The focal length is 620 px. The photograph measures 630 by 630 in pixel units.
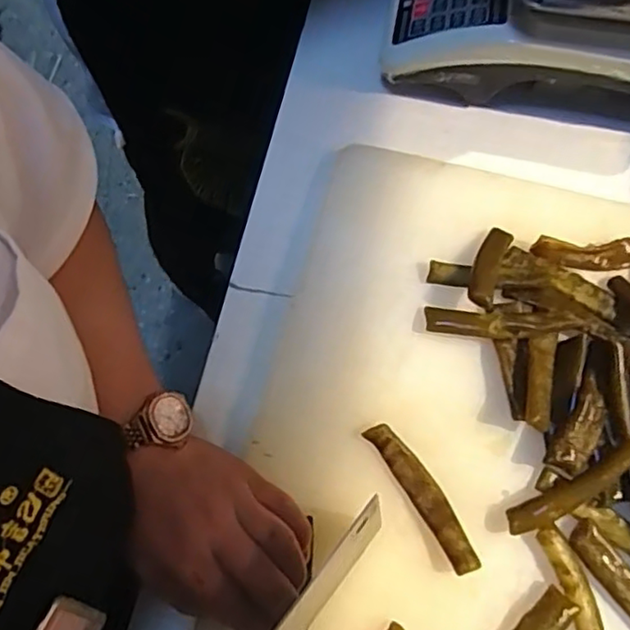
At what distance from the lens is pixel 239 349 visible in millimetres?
436

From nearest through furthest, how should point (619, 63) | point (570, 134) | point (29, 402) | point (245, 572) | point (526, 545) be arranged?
1. point (29, 402)
2. point (245, 572)
3. point (526, 545)
4. point (619, 63)
5. point (570, 134)

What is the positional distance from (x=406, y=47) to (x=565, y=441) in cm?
30.1

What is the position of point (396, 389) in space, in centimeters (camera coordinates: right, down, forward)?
(5.3, 4.8, 40.8)

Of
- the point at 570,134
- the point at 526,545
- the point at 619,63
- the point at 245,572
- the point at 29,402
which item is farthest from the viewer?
the point at 570,134

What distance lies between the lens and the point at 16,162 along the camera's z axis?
266mm

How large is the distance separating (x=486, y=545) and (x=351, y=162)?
0.28m

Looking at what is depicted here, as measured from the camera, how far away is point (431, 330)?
1.367 ft

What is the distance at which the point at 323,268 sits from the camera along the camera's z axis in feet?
1.47

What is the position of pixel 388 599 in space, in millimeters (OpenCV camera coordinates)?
(42, 164, 369)

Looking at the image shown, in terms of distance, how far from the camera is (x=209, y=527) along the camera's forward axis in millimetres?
337

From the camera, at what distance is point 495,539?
0.38 metres

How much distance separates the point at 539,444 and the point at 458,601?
0.346 ft

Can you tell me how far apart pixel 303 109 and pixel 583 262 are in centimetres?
24.7

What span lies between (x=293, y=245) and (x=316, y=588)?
23.0 cm

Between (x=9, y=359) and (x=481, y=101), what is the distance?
416mm

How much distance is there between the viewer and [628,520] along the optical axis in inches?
15.04

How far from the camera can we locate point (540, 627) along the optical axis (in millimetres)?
355

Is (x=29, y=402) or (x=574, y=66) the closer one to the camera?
(x=29, y=402)

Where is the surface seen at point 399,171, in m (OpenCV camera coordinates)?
(0.063, -0.108, 0.465)

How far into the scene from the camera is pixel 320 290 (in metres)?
0.44

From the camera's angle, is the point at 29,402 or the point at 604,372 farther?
the point at 604,372
